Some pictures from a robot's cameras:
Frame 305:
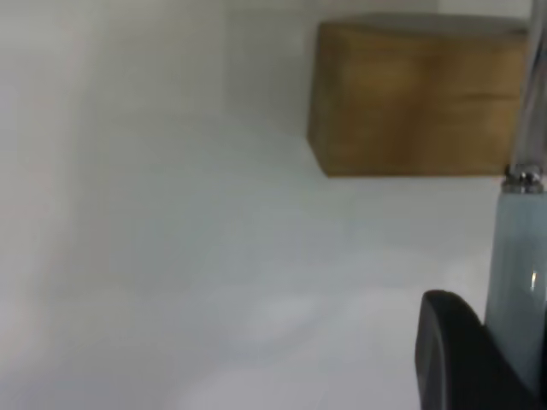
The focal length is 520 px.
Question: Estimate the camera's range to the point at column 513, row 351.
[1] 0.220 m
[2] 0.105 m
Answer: 2

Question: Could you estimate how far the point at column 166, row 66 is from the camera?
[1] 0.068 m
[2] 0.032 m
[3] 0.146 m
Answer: 3

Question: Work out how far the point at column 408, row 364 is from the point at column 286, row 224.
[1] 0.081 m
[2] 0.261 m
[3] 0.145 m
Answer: 1

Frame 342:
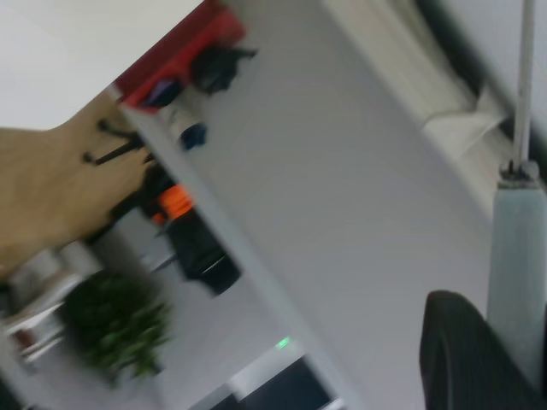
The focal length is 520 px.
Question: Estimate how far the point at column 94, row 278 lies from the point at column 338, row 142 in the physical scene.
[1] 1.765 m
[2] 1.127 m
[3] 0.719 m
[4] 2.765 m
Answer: 4

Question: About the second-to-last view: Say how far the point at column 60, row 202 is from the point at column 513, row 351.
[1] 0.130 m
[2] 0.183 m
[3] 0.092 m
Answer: 1

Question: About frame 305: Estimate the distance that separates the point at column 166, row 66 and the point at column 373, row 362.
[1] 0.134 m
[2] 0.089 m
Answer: 1

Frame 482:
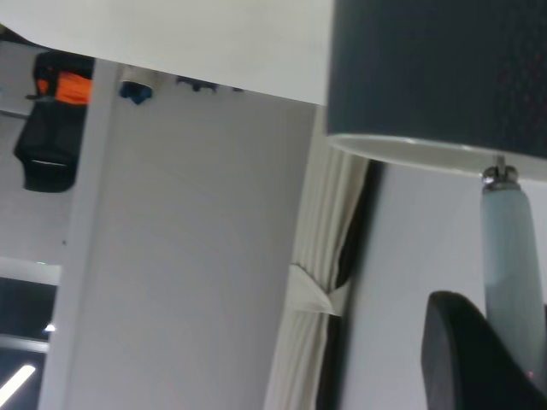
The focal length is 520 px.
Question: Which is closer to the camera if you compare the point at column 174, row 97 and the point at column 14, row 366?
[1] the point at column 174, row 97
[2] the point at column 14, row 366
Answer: 1

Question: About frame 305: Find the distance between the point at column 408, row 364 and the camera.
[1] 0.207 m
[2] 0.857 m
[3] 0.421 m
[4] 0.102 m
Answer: 1

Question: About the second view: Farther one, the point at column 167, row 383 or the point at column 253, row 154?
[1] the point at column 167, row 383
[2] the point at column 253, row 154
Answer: 1

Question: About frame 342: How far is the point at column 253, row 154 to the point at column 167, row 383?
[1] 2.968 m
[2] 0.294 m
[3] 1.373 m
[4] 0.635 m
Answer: 1

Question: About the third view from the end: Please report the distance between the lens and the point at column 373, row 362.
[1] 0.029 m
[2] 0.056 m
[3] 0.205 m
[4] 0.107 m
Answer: 3

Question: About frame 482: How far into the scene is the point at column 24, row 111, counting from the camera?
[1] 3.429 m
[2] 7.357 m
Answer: 1

